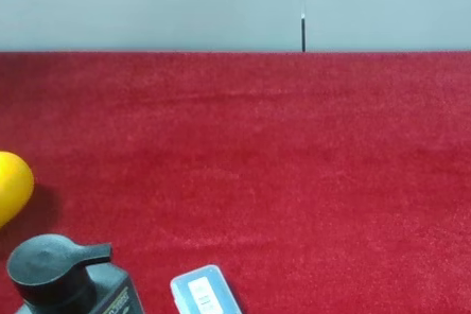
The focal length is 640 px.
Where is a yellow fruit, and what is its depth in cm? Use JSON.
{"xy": [4, 175], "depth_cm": 47.5}
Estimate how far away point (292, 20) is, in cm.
65.2
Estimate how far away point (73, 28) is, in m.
0.654
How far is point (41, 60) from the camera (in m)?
0.639
